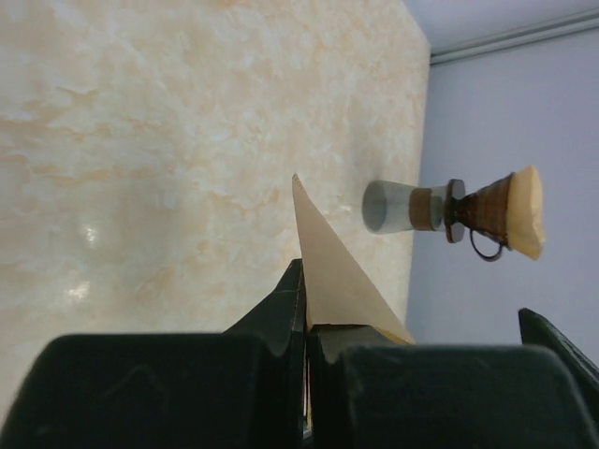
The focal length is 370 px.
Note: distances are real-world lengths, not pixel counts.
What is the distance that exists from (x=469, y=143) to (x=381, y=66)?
0.946 ft

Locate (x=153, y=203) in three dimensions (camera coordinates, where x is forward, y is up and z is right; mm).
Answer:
(307, 18, -127)

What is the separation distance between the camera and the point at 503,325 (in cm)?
69.0

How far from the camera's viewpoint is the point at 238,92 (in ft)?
1.228

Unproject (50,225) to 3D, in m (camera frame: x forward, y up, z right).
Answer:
(0.248, -0.001, -0.175)

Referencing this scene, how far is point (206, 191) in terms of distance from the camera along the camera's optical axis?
34.9 centimetres

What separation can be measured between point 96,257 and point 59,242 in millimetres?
28

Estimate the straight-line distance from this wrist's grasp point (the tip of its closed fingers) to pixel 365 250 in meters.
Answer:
0.461

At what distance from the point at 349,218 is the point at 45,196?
0.396m

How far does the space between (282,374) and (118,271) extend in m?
0.279

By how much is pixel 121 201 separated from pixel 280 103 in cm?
21.9

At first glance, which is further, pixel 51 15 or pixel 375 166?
pixel 375 166

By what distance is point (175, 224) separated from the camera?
32.5 cm

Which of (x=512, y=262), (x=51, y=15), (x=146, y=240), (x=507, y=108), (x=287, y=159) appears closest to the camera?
(x=51, y=15)

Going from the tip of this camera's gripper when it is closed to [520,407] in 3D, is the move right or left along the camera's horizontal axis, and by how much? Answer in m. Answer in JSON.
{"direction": "right", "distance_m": 0.017}

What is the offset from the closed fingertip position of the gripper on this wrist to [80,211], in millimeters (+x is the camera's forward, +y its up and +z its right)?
(114, 29, -163)

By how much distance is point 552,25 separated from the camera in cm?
69.7

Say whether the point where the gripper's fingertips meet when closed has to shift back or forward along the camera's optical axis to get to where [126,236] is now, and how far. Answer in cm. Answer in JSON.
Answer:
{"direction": "forward", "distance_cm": 14.2}

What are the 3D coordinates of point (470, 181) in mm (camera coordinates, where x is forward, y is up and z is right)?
(764, 91, 348)

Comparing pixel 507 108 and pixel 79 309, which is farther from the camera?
pixel 507 108

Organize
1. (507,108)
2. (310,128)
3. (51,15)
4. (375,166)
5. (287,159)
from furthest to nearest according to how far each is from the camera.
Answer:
1. (507,108)
2. (375,166)
3. (310,128)
4. (287,159)
5. (51,15)

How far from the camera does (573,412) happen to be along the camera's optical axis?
30 mm

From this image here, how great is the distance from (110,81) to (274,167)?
19.0 cm

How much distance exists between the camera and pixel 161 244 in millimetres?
315

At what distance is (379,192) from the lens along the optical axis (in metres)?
0.593

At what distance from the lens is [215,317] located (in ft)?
1.197

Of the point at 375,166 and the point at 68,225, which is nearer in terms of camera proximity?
the point at 68,225
